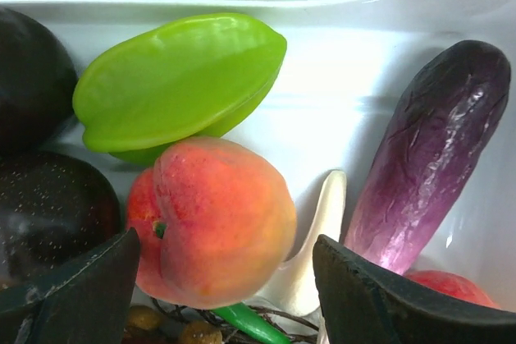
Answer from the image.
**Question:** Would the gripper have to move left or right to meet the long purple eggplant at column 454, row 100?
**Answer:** Right

